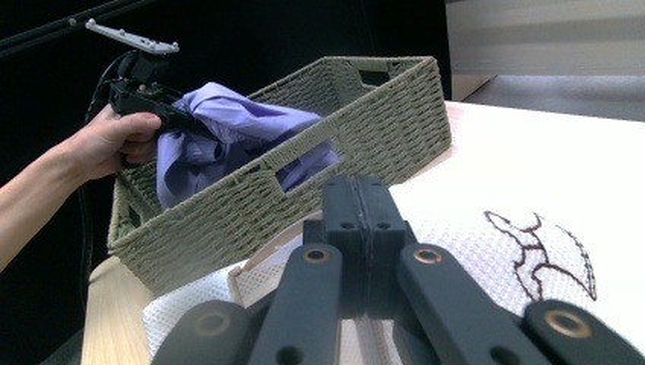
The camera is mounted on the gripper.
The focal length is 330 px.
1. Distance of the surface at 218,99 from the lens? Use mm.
374 millimeters
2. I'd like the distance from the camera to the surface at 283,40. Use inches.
45.0 inches
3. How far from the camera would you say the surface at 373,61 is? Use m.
0.469 meters
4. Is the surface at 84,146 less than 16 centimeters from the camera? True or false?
false
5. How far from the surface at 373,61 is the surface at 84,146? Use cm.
38.3 centimeters
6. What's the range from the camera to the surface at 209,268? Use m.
0.319 meters
